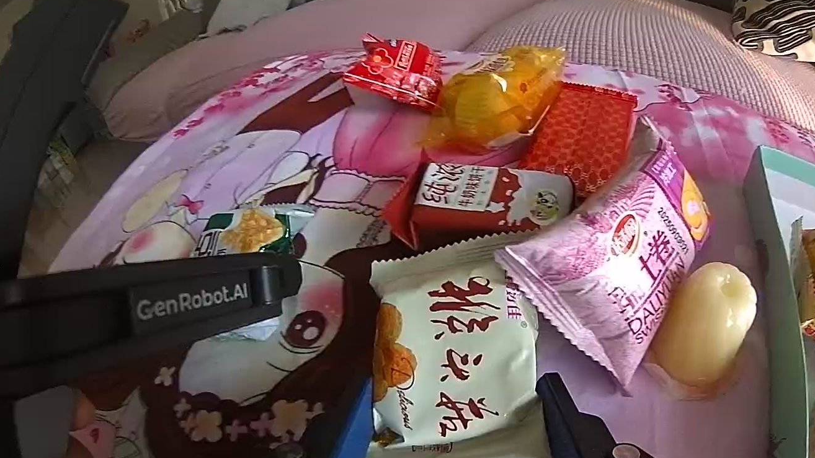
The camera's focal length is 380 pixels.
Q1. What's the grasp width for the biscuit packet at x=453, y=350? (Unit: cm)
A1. About 4.9 centimeters across.

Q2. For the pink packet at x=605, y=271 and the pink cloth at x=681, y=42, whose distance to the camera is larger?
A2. The pink cloth sits farther back.

